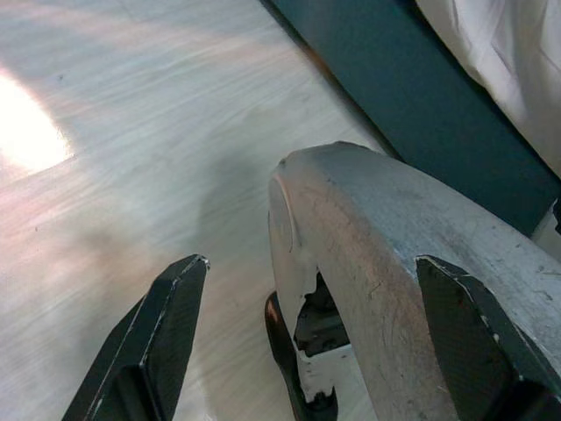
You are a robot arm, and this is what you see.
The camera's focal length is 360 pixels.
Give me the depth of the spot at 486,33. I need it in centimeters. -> about 39.8 centimeters
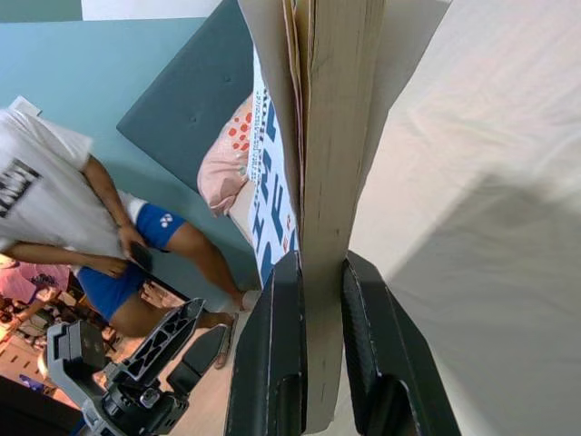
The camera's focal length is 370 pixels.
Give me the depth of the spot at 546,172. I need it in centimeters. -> about 28.5 centimeters
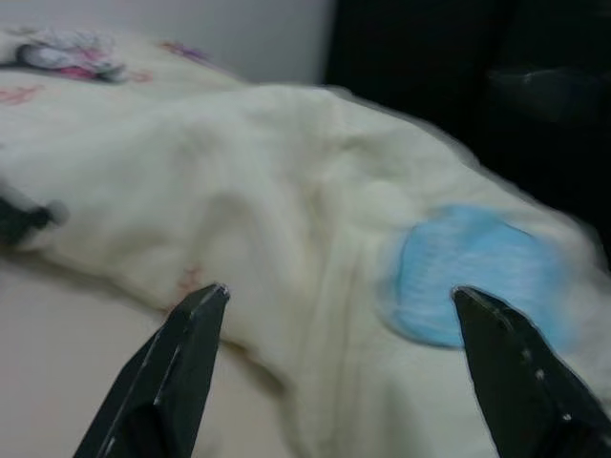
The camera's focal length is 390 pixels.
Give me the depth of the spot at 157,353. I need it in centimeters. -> about 7.7 centimeters
